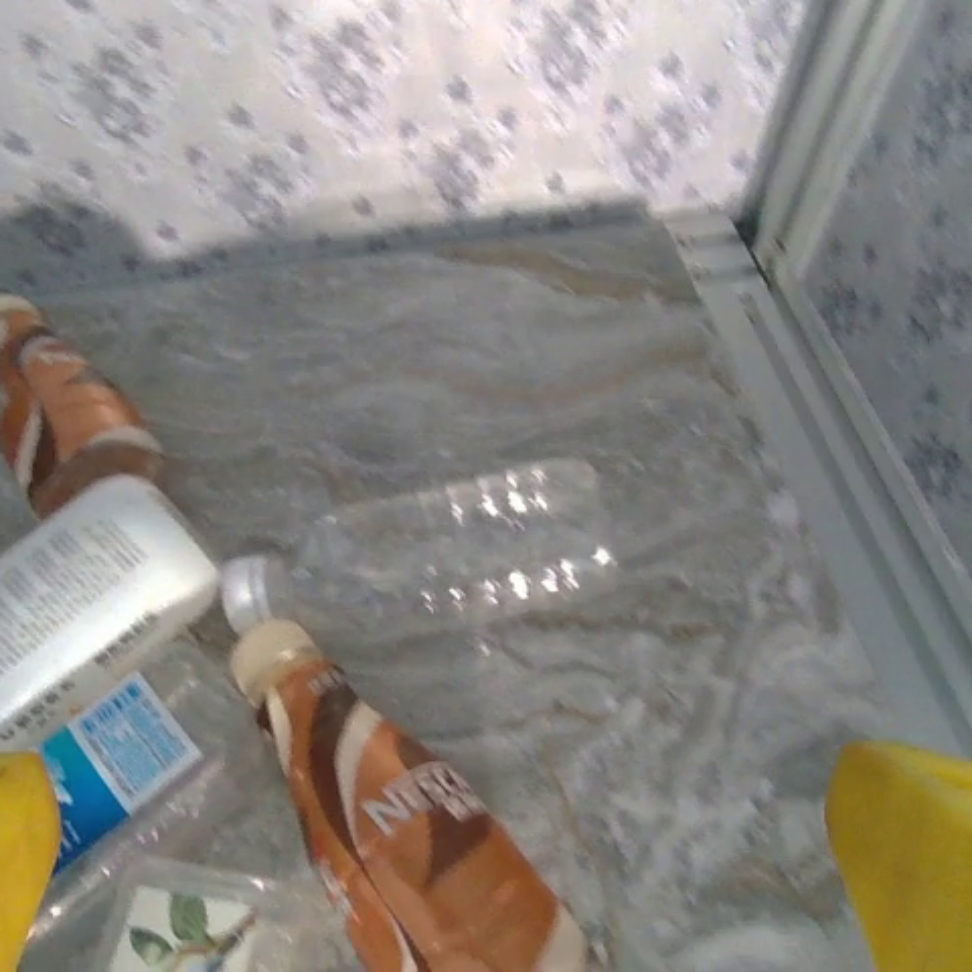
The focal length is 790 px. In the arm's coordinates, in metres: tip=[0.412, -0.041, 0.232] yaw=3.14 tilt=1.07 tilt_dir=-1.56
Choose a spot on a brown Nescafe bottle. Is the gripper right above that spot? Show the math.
Brown Nescafe bottle: pixel (436, 885)
Spot straight below the gripper: (464, 940)
Error right in the picture ≈ -0.008 m
Error up in the picture ≈ 0.014 m
Picture right, in the arm's axes = (cos(yaw), sin(yaw)) = (cos(3.14), sin(3.14)) = (-1.000, 0.002)
Picture up, in the arm's axes = (-sin(yaw), cos(yaw)) = (-0.002, -1.000)
Move = error right · picture right + error up · picture up = -0.008 · (-1.000, 0.002) + 0.014 · (-0.002, -1.000) = (0.008, -0.014) m
Target = tip + move = (0.412, -0.041) + (0.008, -0.014) = (0.420, -0.055) m
Distance to move = √(0.008² + (-0.014)²) = 0.016 m
Lined up (within 0.02 m)? 0.016 < 0.02, so yes
